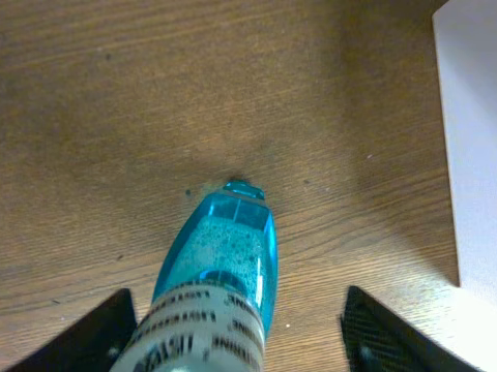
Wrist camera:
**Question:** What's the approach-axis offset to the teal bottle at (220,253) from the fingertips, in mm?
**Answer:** 5 millimeters.

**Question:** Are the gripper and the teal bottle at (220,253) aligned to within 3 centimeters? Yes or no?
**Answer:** Yes.

